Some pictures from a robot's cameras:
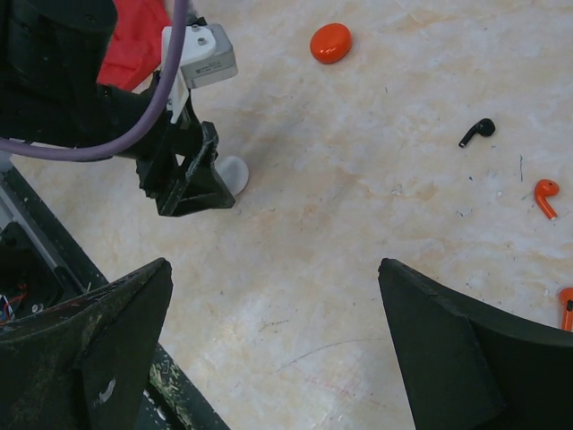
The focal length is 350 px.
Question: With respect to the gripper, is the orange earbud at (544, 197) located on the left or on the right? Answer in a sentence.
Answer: I'd say right.

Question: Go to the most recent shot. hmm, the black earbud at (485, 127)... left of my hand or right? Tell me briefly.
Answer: Right!

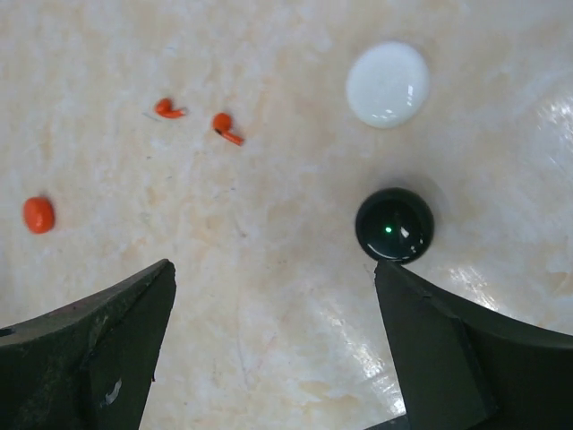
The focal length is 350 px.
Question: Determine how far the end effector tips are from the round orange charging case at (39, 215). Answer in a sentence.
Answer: I estimate 0.429 m.

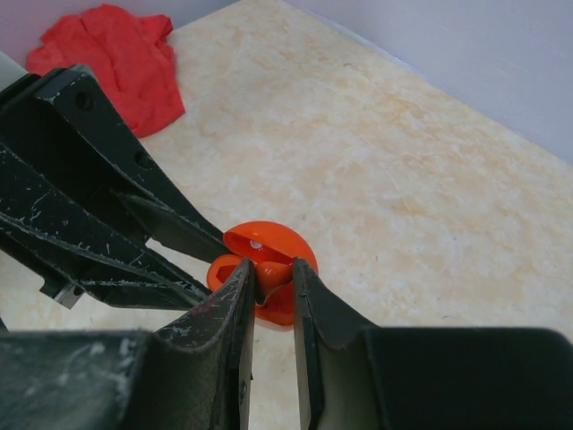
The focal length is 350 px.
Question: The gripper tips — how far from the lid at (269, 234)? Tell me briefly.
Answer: Looks like 0.014 m.

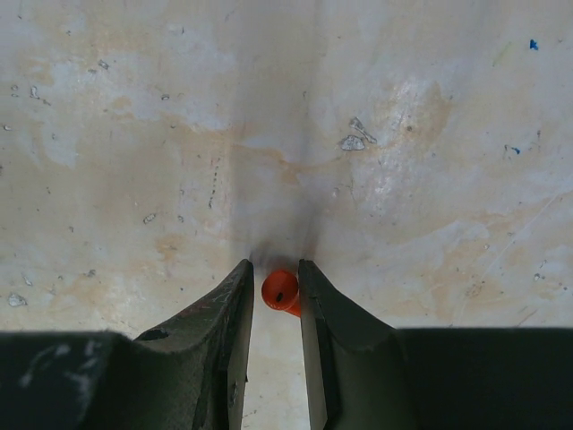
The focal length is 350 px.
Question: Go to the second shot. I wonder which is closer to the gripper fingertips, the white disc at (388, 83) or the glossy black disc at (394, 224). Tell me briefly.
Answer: the glossy black disc

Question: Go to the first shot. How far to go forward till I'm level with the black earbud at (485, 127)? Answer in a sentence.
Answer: I'd say 0.179 m.

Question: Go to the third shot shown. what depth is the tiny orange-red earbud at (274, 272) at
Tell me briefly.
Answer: 0.144 m, roughly.

